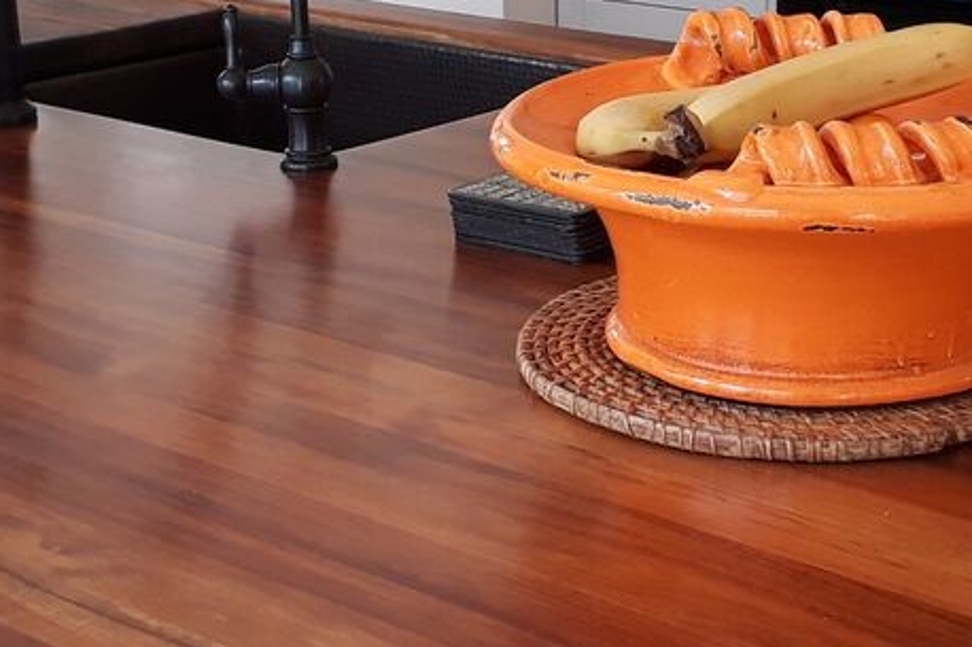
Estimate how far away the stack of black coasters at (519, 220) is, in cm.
144.6
